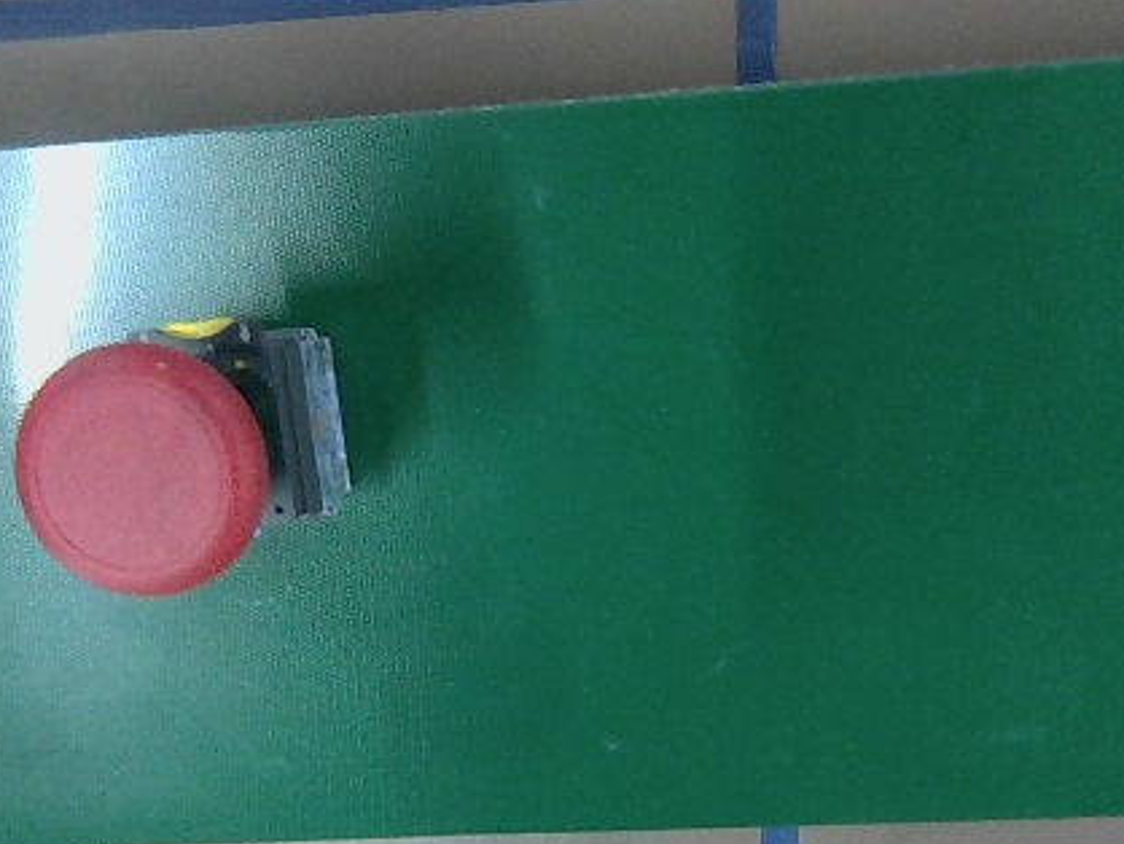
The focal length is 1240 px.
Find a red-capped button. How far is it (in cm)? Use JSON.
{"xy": [143, 477], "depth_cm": 19.3}
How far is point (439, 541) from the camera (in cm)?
26.0
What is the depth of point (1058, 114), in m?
0.24
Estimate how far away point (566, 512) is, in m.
0.26
